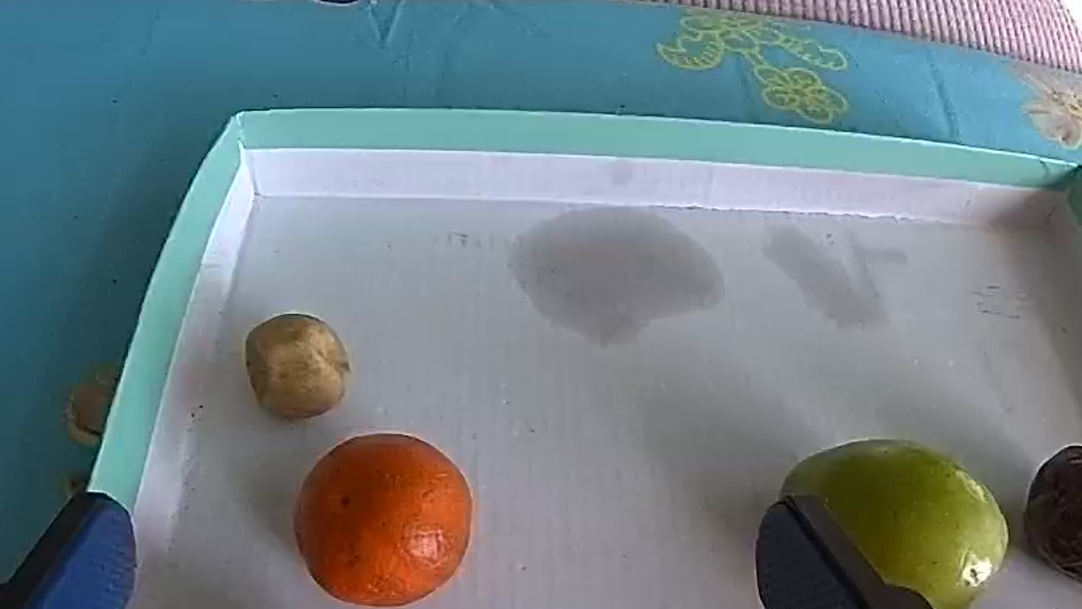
When the white tray at pixel [164, 321] is moved to the smaller green fruit at pixel [906, 520], does it go right or left in the photo?
A) right
B) left
-> A
So the gripper opens to 1 centimetre. Is the small brownish fruit at pixel [295, 365] narrow enough for it?
A) Yes
B) No
-> B
In the photo, compared with the white tray at pixel [164, 321], is the smaller green fruit at pixel [906, 520] down or up?
A) down
B) up
-> A
Would a person carrying the smaller green fruit at pixel [906, 520] over to the small brownish fruit at pixel [295, 365] have to move it toward the right or the left side of the photo?
A) right
B) left
-> B
On the screen, to get to the smaller green fruit at pixel [906, 520], which vertical direction does the small brownish fruit at pixel [295, 365] need to take?
A) down
B) up
-> A
